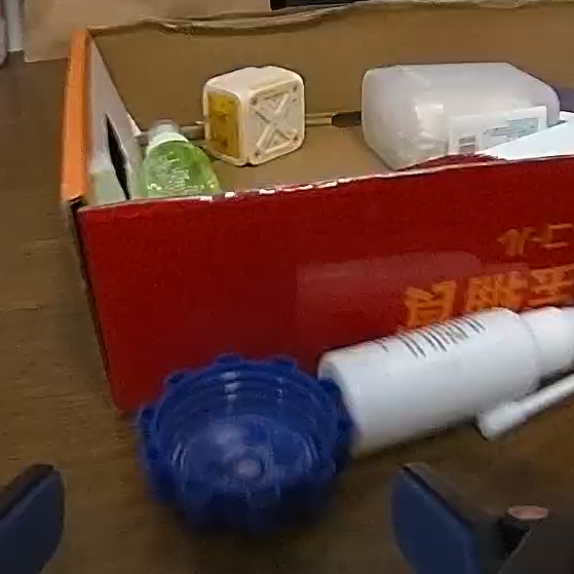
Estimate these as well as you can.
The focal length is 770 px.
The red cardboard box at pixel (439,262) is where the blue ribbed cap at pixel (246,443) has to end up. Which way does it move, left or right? right
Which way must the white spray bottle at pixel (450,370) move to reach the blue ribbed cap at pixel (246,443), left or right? left
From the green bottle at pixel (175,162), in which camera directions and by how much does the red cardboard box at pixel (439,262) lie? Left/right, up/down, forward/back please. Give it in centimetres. right: 8.3; down: 4.6; back: 11.0
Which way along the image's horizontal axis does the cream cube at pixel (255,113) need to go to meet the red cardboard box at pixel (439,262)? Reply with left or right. right
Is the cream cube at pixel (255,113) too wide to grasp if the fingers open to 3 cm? Yes.
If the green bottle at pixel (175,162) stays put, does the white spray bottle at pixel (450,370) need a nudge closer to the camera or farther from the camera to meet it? farther
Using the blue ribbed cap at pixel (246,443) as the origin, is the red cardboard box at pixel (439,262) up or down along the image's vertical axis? up
